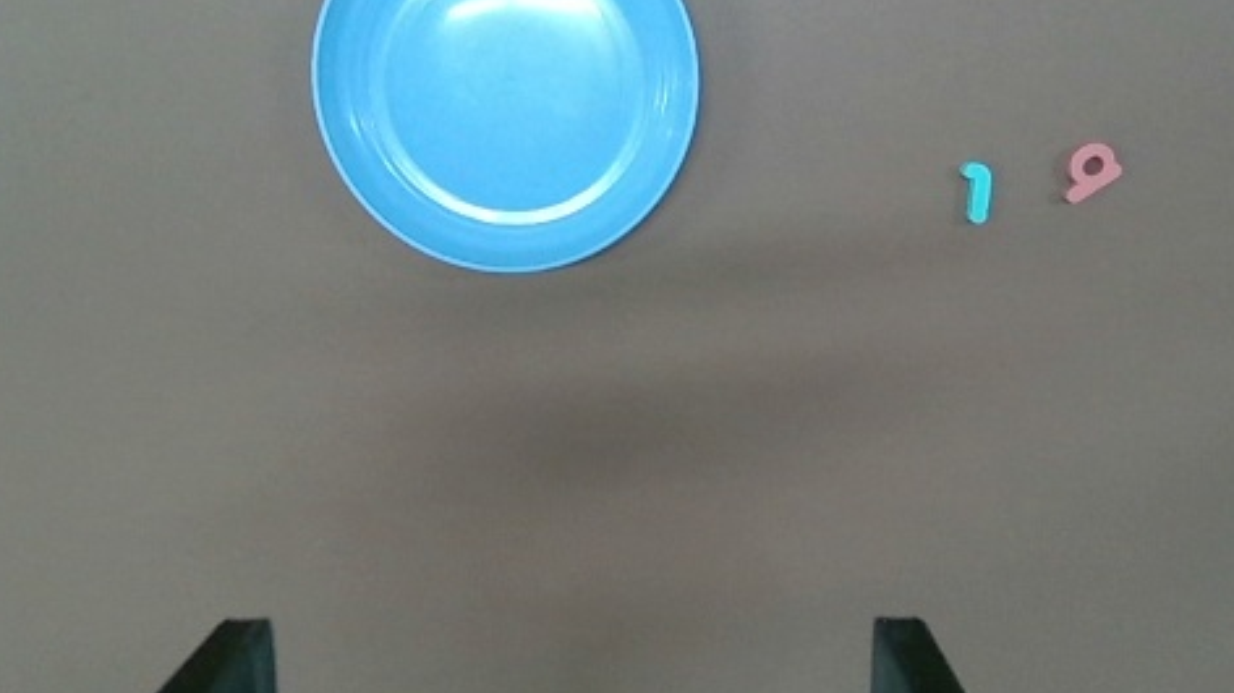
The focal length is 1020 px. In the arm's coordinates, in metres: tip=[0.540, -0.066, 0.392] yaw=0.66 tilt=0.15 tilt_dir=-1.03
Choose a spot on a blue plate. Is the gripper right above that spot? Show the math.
Blue plate: pixel (508, 82)
Spot straight below the gripper: (633, 209)
Offset right in the image ≈ -0.065 m
Offset up in the image ≈ 0.067 m
Image right, in the arm's axes = (cos(yaw), sin(yaw)) = (cos(0.66), sin(0.66)) = (0.790, 0.613)
Image up, in the arm's axes = (-sin(yaw), cos(yaw)) = (-0.613, 0.790)
Move = offset right × image right + offset up × image up = -0.065 × (0.790, 0.613) + 0.067 × (-0.613, 0.790) = (-0.092, 0.013) m
Goal = tip + move = (0.540, -0.066) + (-0.092, 0.013) = (0.448, -0.053) m
Length of the move = √((-0.092)² + 0.013²) = 0.093 m
Lined up (within 0.02 m)? 0.093 ≥ 0.02, so no
